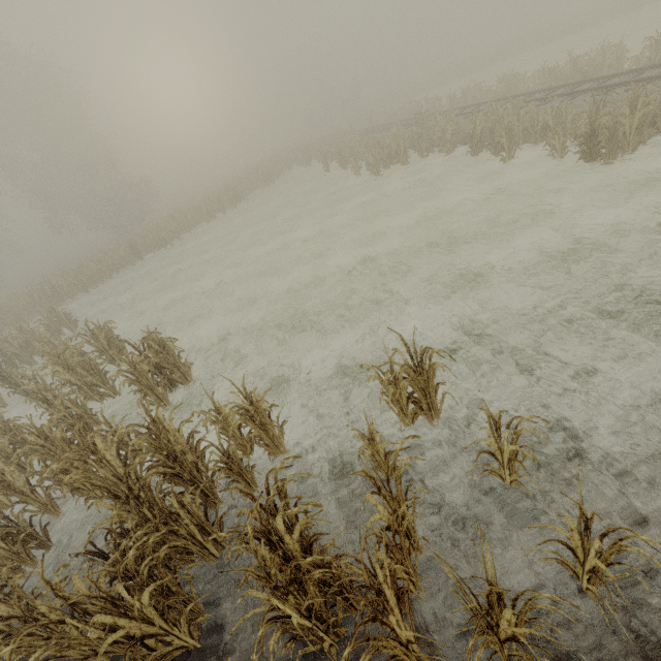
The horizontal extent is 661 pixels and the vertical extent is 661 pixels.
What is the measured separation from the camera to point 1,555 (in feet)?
17.5

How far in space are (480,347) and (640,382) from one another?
7.25ft

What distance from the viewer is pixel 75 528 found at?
6.23m

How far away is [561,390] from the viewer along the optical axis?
484 cm

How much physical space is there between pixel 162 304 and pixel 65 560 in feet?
38.5

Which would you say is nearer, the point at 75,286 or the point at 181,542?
the point at 181,542

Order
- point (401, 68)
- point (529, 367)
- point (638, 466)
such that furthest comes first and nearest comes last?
point (401, 68) → point (529, 367) → point (638, 466)

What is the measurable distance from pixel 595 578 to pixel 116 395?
10.9 metres

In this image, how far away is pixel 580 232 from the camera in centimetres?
791

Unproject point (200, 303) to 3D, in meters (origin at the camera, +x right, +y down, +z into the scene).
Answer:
(-5.45, -1.15, 13.90)

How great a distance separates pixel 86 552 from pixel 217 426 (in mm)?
2002

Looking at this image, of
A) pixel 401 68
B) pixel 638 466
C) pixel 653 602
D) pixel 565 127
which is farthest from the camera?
pixel 401 68

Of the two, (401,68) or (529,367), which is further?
(401,68)

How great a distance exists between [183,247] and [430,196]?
18.8 metres

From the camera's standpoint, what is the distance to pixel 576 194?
9.50 m

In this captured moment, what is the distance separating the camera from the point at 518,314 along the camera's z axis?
21.2 ft

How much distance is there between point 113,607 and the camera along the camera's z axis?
3.22 meters

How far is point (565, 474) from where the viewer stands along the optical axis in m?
3.95

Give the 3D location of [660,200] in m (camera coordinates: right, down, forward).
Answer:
(7.75, -3.04, 7.76)

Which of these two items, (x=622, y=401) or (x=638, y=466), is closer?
(x=638, y=466)

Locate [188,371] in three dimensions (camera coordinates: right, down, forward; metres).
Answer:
(-3.63, 1.04, 8.45)

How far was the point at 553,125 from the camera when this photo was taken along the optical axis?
12.2 m
